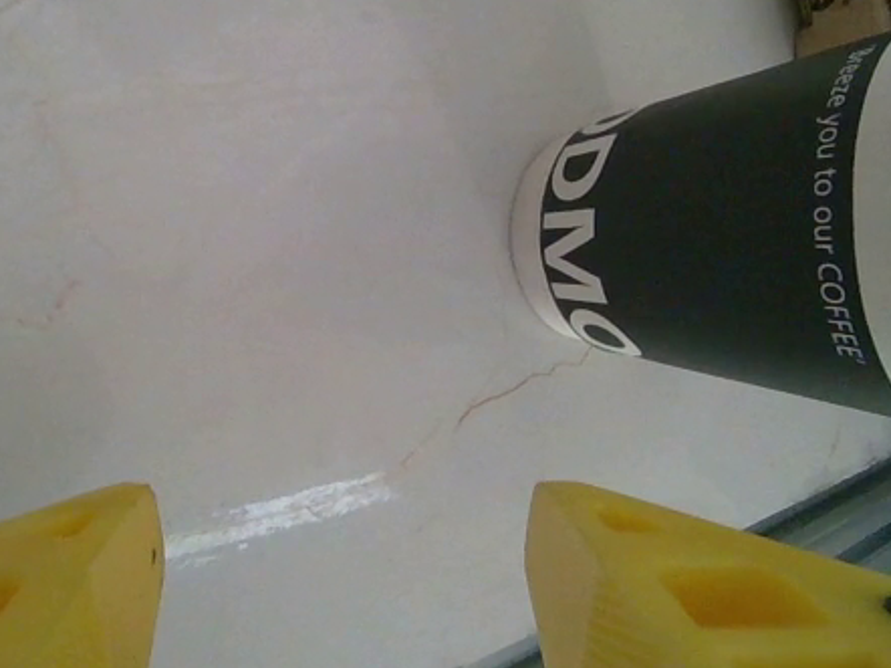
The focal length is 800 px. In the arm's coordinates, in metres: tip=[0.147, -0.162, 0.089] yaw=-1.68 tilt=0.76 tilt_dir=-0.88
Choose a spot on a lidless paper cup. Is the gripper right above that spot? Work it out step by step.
Lidless paper cup: pixel (734, 251)
Where the gripper would land: (128, 424)
Offset right in the picture: about 0.098 m
Offset up in the picture: about 0.033 m
Picture right, in the arm's axes = (cos(yaw), sin(yaw)) = (cos(-1.68), sin(-1.68)) = (-0.109, -0.994)
Picture up, in the arm's axes = (-sin(yaw), cos(yaw)) = (0.994, -0.109)
Move = offset right * picture right + offset up * picture up = 0.098 * (-0.109, -0.994) + 0.033 * (0.994, -0.109) = (0.022, -0.101) m
Goal = tip + move = (0.147, -0.162) + (0.022, -0.101) = (0.169, -0.263) m
Length of the move = sqrt(0.022^2 + (-0.101)^2) = 0.103 m
Lined up (within 0.02 m)? 0.103 >= 0.02, so no
